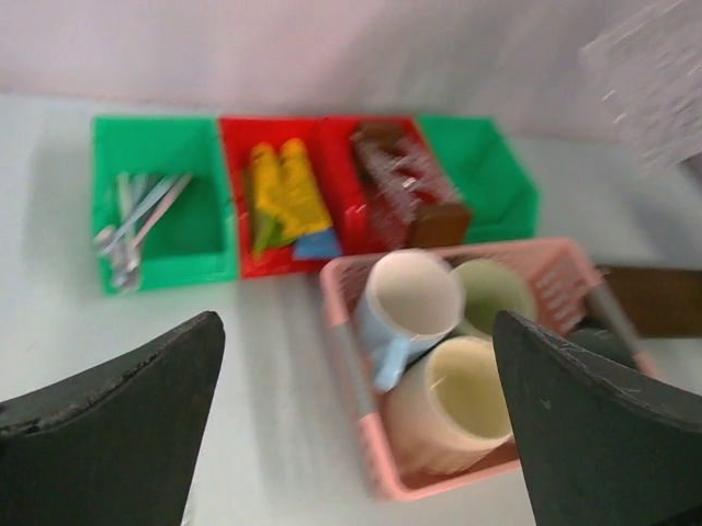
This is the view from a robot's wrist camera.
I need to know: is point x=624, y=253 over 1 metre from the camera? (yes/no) No
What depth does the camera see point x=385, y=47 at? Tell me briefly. 0.627 metres from the camera.
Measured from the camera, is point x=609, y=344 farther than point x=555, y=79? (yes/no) No
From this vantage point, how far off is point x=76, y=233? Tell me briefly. It's roughly 0.486 metres from the lens.
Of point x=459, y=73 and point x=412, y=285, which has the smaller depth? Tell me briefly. Point x=412, y=285 is closer to the camera.
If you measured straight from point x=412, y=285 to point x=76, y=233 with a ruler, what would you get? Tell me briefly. roughly 0.346 metres
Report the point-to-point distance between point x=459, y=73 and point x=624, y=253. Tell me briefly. roughly 0.354 metres
